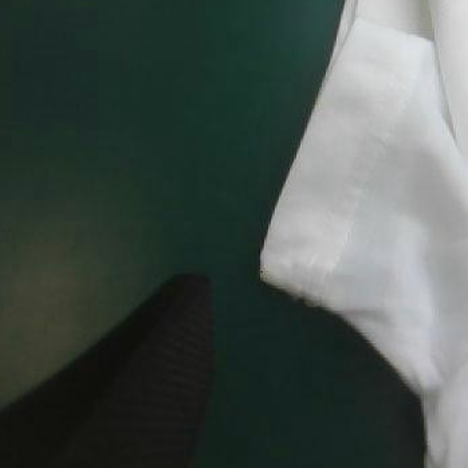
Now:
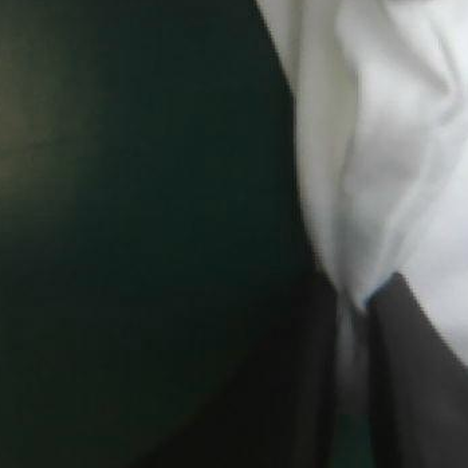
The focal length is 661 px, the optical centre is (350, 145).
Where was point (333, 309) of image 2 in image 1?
on the gripper
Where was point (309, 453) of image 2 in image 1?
on the gripper
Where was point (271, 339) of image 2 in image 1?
on the gripper
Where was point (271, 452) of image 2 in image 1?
on the gripper
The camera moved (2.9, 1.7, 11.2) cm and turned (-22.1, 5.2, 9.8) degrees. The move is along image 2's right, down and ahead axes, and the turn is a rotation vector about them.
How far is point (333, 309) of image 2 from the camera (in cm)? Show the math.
Same point in image 1: it moves with the camera, so can't triangulate
Depth ≈ 10.3 cm
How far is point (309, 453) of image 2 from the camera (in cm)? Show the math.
Same point in image 1: it moves with the camera, so can't triangulate
Depth ≈ 6.8 cm
